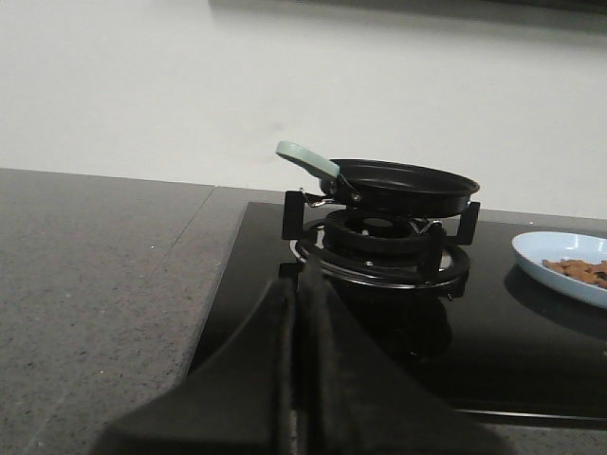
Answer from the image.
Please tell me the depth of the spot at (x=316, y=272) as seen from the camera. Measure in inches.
4.9 inches.
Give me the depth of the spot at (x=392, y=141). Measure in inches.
Maybe 29.0 inches.
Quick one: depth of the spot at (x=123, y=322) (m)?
Its depth is about 0.327 metres.
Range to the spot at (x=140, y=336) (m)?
Close to 0.312 metres.
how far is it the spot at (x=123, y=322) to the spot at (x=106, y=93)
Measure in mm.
It's about 486 millimetres.
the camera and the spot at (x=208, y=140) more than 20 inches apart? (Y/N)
Y.
